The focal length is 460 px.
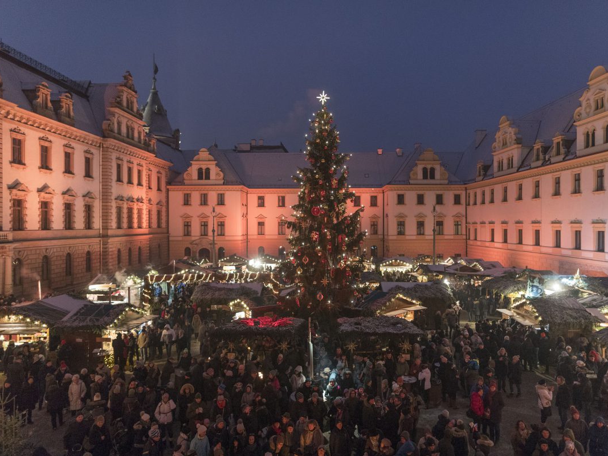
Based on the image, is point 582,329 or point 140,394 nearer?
point 140,394

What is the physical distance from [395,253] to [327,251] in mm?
32632

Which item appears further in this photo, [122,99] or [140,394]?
[122,99]

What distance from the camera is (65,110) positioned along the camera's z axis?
31818 millimetres

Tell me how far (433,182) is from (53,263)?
37.1 meters

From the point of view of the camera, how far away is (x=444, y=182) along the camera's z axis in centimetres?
5016

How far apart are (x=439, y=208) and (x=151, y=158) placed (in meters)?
30.5

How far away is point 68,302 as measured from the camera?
1825cm

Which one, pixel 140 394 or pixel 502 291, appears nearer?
pixel 140 394

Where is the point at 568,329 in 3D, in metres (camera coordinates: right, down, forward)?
(9.48, 3.64, 16.20)

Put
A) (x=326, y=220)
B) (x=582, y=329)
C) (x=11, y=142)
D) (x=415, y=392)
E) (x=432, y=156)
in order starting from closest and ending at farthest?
(x=415, y=392) < (x=582, y=329) < (x=326, y=220) < (x=11, y=142) < (x=432, y=156)

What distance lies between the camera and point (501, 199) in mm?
41857

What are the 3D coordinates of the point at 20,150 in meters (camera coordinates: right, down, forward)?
(-16.82, -4.62, 27.84)

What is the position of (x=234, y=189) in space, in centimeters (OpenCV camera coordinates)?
(-751, -417, 5018)

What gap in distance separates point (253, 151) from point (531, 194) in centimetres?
3800

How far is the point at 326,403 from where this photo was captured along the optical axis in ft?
40.5

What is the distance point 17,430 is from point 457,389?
10.6m

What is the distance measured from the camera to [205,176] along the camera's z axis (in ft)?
166

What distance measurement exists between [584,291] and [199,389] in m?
17.4

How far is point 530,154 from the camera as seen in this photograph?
126 feet

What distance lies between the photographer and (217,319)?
21958 mm

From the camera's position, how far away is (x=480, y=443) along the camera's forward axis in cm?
854

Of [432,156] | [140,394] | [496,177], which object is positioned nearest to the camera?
[140,394]
